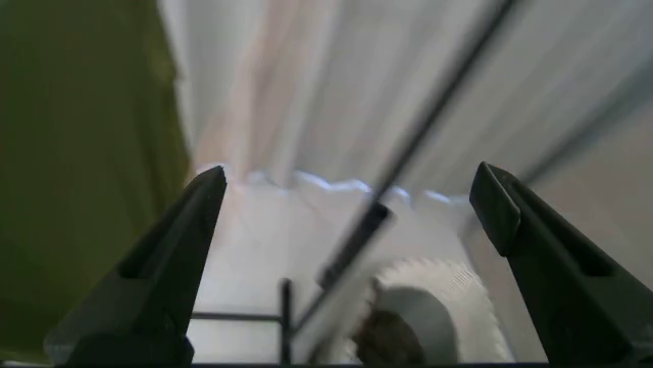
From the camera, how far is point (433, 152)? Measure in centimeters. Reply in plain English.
The depth of point (433, 152) is 134.3 cm.
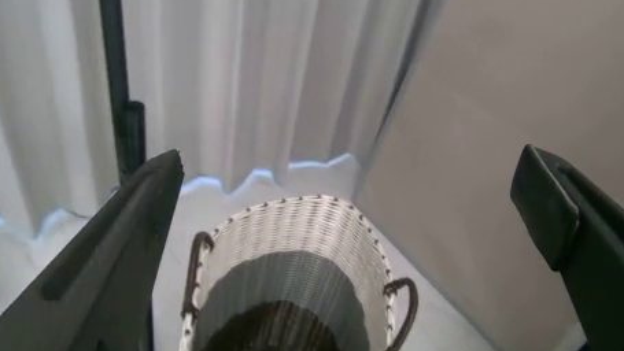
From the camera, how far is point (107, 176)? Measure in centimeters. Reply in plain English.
The depth of point (107, 176) is 129.5 cm.
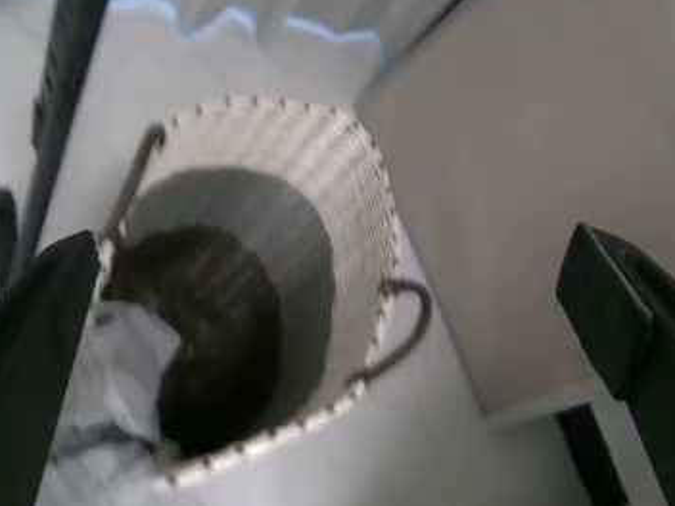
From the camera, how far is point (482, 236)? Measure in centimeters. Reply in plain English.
The depth of point (482, 236) is 136.3 cm.
